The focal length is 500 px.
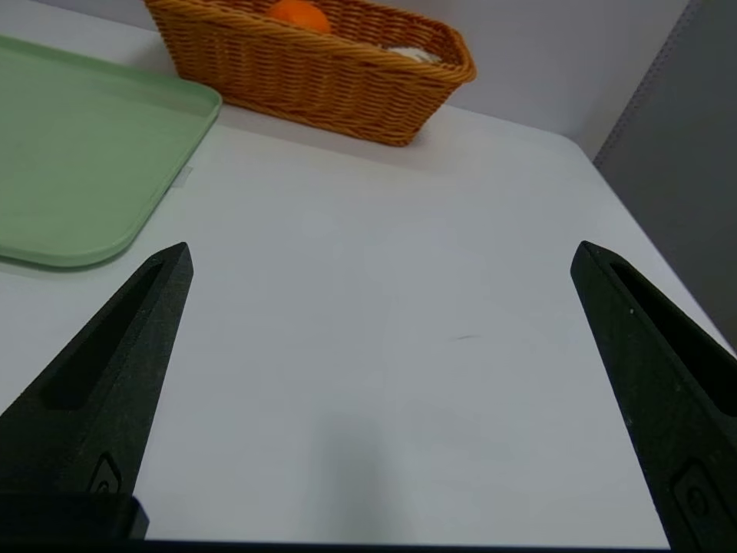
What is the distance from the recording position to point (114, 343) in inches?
3.36

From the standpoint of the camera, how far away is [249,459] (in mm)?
197

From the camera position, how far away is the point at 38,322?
0.218 metres

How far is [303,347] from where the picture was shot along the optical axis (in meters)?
0.252

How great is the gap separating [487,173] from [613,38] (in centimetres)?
24.7

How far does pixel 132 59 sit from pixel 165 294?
0.482m

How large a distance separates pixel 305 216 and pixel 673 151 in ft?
1.777

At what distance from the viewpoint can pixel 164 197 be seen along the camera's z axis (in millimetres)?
320

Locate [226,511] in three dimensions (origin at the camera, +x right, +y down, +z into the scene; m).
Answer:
(-0.052, 0.086, 0.179)

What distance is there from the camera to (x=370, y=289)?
0.992ft

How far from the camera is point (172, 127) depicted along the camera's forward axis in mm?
390

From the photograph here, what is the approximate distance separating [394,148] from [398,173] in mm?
51

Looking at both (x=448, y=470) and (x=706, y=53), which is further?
(x=706, y=53)

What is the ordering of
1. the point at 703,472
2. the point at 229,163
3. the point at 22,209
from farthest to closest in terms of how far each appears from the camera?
the point at 229,163
the point at 22,209
the point at 703,472

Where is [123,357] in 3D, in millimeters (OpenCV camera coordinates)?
(-40, 13, 79)

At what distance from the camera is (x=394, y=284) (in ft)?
1.027

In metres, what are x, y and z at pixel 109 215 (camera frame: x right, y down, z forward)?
(-0.155, -0.036, 0.287)

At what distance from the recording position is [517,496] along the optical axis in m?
0.219

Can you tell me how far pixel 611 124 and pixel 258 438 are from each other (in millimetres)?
611

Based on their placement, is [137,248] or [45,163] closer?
[137,248]

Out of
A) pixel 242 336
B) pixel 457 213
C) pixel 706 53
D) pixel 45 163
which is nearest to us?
pixel 242 336

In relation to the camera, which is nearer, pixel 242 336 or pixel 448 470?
pixel 448 470
